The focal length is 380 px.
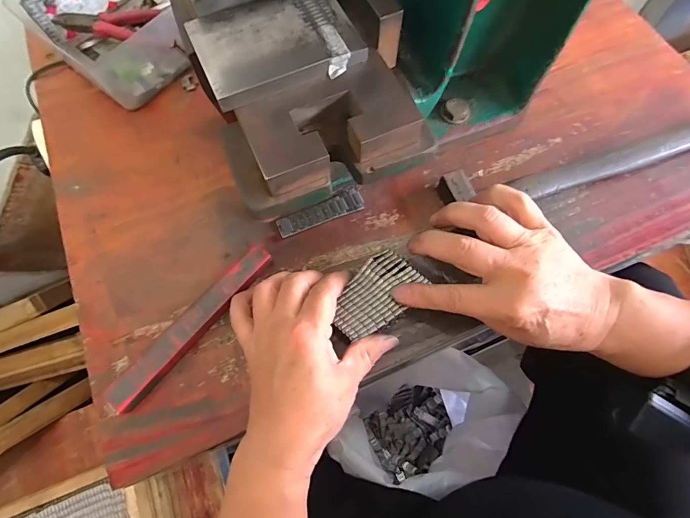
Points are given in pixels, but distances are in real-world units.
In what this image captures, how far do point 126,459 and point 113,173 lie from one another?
0.241 m

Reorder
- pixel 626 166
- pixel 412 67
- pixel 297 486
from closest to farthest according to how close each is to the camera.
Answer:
pixel 297 486 < pixel 412 67 < pixel 626 166

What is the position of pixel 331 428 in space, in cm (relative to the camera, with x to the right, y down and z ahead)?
(-0.8, 10.1, 22.7)

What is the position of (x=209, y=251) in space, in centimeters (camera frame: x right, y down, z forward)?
(-11.3, -0.6, 31.6)

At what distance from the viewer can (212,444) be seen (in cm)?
26.7

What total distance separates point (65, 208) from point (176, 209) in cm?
10.2

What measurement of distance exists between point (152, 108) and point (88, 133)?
0.210 ft

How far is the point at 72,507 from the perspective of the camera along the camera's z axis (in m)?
0.371

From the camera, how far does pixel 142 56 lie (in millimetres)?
381

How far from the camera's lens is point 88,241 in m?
0.322

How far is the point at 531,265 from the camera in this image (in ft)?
0.774

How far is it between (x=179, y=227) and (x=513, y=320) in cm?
26.7

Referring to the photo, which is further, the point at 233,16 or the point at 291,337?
the point at 233,16

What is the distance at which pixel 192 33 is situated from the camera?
248 millimetres

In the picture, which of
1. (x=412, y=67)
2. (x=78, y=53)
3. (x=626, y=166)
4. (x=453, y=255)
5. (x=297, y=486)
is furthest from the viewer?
(x=78, y=53)

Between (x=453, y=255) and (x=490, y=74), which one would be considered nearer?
(x=453, y=255)

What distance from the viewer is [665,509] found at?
382mm

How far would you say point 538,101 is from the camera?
0.373 m

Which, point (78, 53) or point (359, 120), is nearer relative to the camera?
point (359, 120)

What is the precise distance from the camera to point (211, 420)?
269 millimetres

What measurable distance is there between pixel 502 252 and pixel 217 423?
0.225 meters

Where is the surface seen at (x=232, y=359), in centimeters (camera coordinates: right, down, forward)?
(-8.4, 7.5, 28.3)

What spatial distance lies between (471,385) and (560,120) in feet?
1.370
